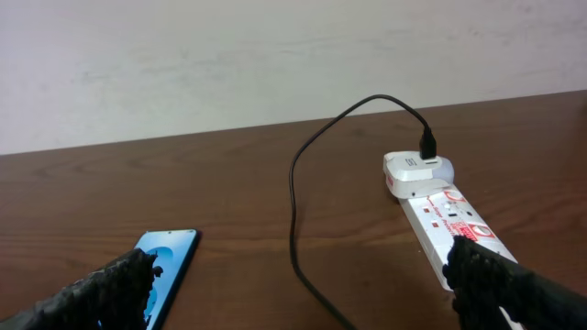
In this picture, how far from the camera is the white adapter at (417, 170) in centimetres? No need to be exact.
Answer: It's about 32 cm away.
How distant is the surface at (555, 29) from the surface at (360, 101) in centimetres? No need to be exact.
Answer: I get 36 cm.
Which is nearer to the camera, would you say: the surface at (376, 189) or the surface at (422, 190)?
Answer: The surface at (422, 190) is closer.
how far away is the surface at (354, 110) from the camera in this shot
Report lengths in centimetres. No need to be exact.
Answer: 62 cm, roughly.
What's the depth to the surface at (429, 56) in centimetres? No need to be exact.
Answer: Maybe 56 cm.
Give me the range from the camera to the surface at (360, 101). Report lengths in centimetres. No need to be exact.
Answer: About 60 cm from the camera.
how much further back is the surface at (23, 134) compared to the surface at (555, 29)
Report lengths in centimetres. No need to be exact.
Answer: It's 11 cm farther away.
